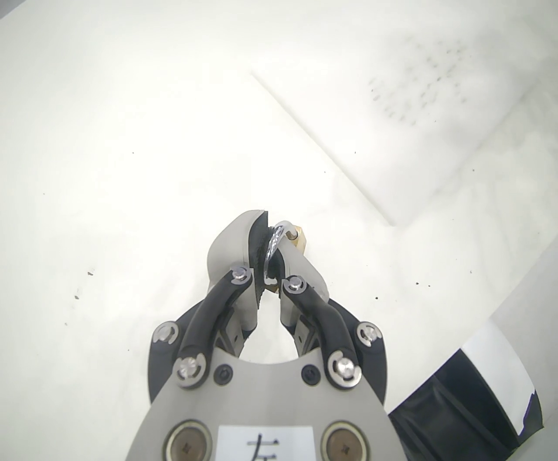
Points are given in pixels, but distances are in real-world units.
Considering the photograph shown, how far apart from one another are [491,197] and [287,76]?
0.753ft

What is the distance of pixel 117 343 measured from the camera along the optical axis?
0.166m

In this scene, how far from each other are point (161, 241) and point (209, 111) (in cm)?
12.2

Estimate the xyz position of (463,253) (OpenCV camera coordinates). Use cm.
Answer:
(18.2, 2.1, 18.7)

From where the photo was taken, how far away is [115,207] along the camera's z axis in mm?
173

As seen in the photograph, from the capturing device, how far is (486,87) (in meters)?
0.198

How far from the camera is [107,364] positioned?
16.5 cm

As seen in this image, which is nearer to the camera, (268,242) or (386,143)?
(268,242)

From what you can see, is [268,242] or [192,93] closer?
[268,242]

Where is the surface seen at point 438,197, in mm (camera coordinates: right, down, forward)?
(157, -31, 188)

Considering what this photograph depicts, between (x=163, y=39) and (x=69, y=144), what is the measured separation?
131 mm

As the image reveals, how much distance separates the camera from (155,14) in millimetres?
186

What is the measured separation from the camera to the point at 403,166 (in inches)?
7.39

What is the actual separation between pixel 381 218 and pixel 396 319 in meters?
0.091

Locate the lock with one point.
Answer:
(301, 238)

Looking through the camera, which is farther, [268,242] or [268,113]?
[268,113]

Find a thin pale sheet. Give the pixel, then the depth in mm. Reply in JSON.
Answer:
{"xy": [413, 130], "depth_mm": 190}

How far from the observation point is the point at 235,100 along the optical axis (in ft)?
0.604

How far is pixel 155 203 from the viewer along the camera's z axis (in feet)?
0.574
